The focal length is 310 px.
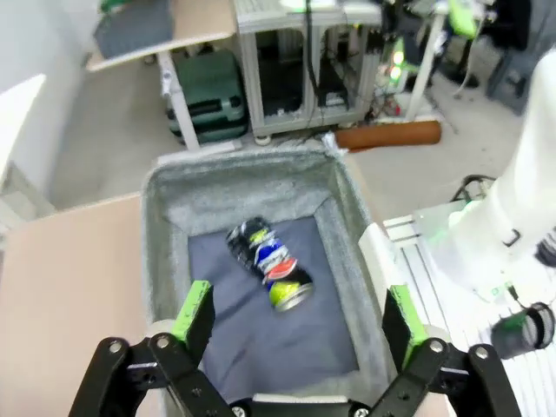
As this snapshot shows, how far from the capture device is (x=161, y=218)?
302 mm

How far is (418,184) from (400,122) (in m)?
0.370

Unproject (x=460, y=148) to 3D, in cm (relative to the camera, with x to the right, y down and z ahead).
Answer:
(99.3, -42.5, 155.1)

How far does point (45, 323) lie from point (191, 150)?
54.41 inches

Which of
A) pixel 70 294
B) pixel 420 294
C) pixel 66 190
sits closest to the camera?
pixel 70 294

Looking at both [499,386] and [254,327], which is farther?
[254,327]

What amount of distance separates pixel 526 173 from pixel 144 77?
2.405m

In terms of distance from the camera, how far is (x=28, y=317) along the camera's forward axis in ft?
0.889

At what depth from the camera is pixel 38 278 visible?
0.301 metres

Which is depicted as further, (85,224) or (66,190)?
(66,190)

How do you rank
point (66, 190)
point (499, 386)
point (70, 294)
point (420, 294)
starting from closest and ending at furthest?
point (499, 386)
point (70, 294)
point (420, 294)
point (66, 190)

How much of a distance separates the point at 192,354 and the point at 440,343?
8.5 cm

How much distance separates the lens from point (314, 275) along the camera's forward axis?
0.337 metres

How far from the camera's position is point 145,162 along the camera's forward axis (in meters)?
1.545

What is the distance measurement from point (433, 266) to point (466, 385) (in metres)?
0.456

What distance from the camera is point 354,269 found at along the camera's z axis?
300 millimetres

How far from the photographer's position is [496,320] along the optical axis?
0.446m

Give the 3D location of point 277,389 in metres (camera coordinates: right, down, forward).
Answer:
(-0.007, 0.159, 0.273)

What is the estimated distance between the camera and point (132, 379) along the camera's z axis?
0.279 ft

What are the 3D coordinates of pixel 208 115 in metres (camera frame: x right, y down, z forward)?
(-0.371, -0.533, 1.452)

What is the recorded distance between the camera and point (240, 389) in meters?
0.274

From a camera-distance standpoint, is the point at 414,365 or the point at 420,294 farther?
the point at 420,294

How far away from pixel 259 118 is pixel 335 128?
41.1 cm
